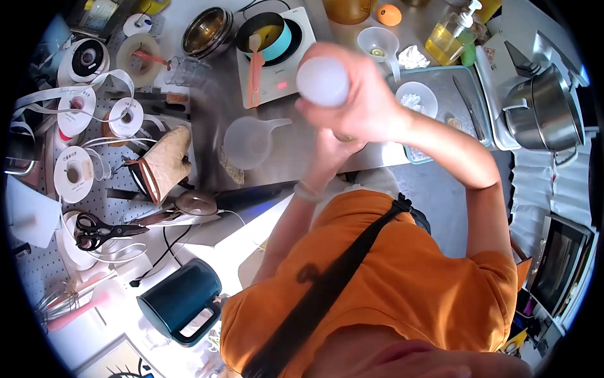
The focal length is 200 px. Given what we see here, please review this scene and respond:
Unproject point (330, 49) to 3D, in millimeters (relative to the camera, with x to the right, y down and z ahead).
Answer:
(21, -106, 122)

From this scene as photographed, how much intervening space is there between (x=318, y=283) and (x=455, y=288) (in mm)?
157

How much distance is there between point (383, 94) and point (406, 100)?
16.86 inches

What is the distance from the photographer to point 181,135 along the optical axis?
0.47m

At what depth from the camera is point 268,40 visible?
509mm

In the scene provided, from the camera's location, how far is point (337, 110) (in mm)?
148

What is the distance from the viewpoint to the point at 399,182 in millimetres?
1260

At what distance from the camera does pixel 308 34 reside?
0.48 m

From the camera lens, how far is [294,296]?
203 millimetres

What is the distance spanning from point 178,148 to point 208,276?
373mm

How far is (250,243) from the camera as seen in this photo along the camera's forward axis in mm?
642

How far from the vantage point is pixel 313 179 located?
361 millimetres

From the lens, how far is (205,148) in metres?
0.76

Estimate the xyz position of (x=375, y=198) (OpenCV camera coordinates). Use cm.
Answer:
(16.4, 2.2, 41.5)

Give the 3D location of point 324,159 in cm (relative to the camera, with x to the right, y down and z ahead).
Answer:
(3.9, -5.3, 34.5)

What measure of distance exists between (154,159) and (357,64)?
19.27 inches
